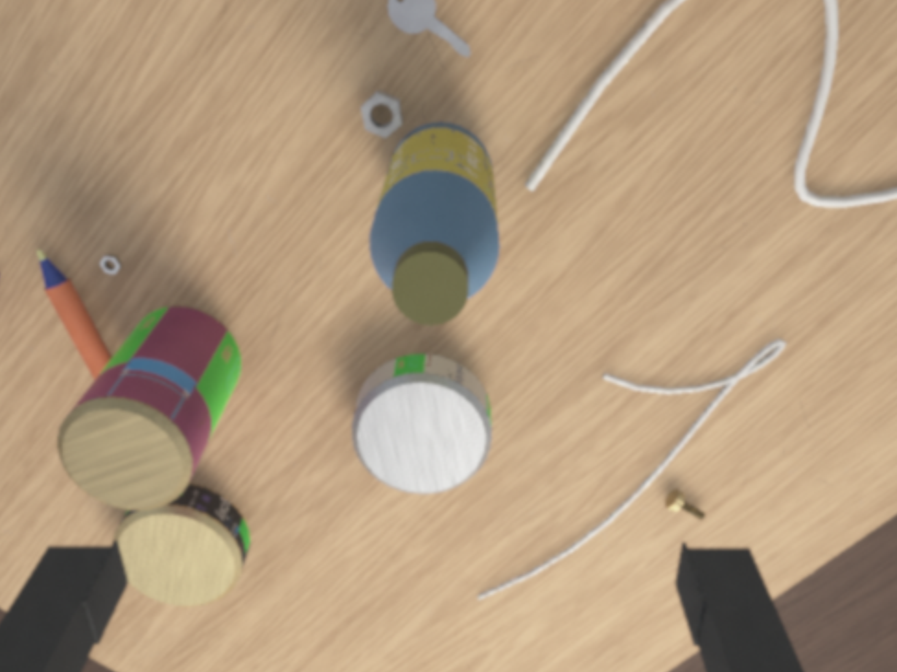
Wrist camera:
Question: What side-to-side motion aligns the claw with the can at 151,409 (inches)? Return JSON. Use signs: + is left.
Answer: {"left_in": 5.5}

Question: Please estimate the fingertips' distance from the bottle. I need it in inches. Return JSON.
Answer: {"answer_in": 9.1}

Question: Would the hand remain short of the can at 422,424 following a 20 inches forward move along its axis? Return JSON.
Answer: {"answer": false}

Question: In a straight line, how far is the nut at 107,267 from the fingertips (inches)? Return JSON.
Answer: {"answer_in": 16.6}

